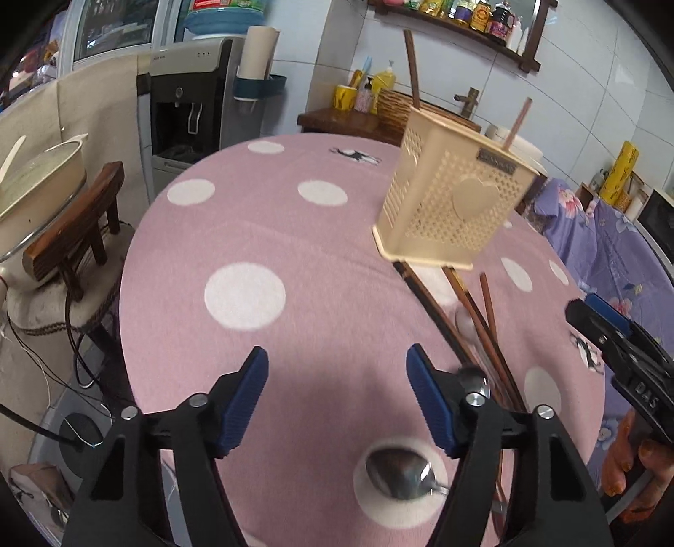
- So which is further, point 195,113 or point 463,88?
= point 463,88
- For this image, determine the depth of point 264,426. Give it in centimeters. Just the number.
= 14.1
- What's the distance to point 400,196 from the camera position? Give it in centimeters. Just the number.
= 23.8
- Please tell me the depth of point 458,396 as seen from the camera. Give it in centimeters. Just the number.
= 7.6
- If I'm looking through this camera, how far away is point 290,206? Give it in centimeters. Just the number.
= 30.7
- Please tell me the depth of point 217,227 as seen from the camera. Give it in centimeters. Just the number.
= 25.4
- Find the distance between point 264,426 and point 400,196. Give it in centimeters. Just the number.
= 22.7
